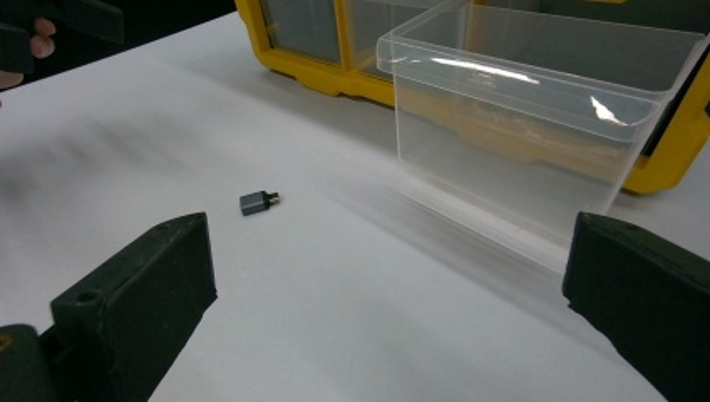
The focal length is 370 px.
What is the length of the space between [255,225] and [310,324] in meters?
0.08

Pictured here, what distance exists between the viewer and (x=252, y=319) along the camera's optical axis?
187 mm

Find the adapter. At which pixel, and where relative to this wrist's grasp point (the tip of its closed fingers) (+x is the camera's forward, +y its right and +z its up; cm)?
(257, 201), offset (13.3, -7.4, 0.6)

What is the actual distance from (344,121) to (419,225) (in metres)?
0.14

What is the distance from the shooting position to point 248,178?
275mm

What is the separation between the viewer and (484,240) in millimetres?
207

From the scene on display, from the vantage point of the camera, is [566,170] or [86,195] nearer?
[566,170]

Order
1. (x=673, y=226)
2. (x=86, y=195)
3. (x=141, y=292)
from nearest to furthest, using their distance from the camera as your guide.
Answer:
(x=141, y=292) < (x=673, y=226) < (x=86, y=195)

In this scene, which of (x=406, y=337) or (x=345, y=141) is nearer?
(x=406, y=337)

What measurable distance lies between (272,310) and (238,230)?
2.68 inches

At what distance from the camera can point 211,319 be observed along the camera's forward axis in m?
0.19

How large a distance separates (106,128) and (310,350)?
331 millimetres

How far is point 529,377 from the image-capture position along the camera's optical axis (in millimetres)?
151

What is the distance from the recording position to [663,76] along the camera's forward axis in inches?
6.90

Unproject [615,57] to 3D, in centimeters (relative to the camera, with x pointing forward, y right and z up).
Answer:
(18.4, 13.3, 7.3)

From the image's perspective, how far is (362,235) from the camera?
8.68 inches

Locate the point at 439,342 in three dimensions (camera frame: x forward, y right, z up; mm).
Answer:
(167, 39, -65)

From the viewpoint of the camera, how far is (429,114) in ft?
0.62

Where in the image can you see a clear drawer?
[519,126]
